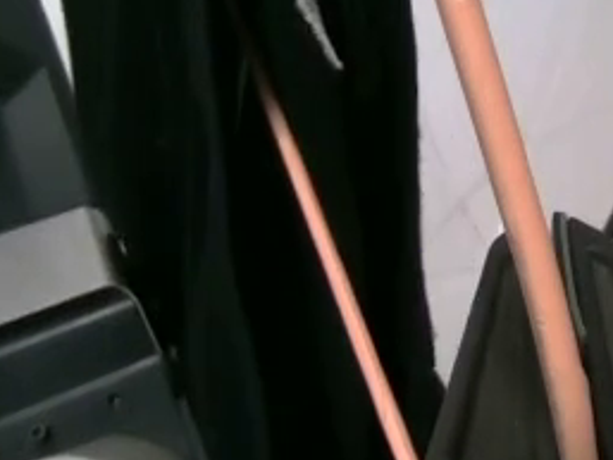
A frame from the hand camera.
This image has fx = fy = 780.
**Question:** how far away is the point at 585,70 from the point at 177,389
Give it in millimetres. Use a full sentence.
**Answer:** The 3D distance between the point at 177,389 and the point at 585,70 comes to 1469mm.

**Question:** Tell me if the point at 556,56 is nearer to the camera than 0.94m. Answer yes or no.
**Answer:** No.

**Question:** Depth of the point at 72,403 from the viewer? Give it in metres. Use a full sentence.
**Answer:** The distance between the lens and the point at 72,403 is 0.393m.

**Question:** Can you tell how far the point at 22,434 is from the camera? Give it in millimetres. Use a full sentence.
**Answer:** In camera coordinates, the point at 22,434 has a depth of 388mm.

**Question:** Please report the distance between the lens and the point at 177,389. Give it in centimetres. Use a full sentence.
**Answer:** Seen from the camera, the point at 177,389 lies at a depth of 39.6cm.

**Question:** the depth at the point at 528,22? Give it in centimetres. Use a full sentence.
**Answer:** From where the picture was taken, the point at 528,22 is about 171.5cm away.

